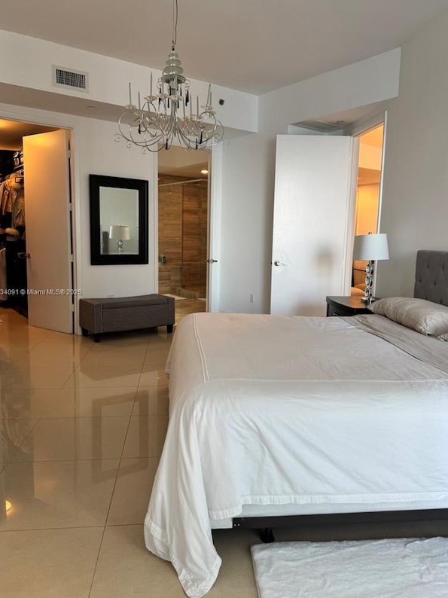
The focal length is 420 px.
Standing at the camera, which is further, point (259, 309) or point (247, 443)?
point (259, 309)

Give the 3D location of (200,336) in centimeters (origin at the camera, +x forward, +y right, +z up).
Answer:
(244, -13, -21)

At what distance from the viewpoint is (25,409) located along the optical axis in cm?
304

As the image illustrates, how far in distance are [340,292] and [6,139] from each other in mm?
5591

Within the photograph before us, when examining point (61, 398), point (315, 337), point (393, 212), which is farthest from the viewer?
point (393, 212)

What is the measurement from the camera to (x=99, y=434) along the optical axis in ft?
8.81

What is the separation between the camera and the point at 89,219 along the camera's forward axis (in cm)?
504

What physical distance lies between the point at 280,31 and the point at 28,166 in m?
3.58

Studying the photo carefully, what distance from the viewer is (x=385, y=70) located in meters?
4.04

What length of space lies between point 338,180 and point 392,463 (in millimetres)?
3822

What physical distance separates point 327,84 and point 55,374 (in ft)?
13.4

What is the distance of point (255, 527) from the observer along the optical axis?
5.41ft

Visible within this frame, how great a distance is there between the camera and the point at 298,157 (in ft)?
15.8

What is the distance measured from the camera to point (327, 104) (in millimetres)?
4607

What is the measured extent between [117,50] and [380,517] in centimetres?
440

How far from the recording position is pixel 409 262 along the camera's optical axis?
12.3 ft

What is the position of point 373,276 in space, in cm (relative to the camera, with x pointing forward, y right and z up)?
(437, 155, 23)

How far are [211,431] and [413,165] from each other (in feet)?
10.5

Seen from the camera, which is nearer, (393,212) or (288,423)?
(288,423)

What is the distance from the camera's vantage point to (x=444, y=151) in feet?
10.8

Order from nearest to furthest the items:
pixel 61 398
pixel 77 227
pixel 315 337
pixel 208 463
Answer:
pixel 208 463 → pixel 315 337 → pixel 61 398 → pixel 77 227

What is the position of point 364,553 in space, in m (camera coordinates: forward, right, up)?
(1.71, 0.56, -1.02)
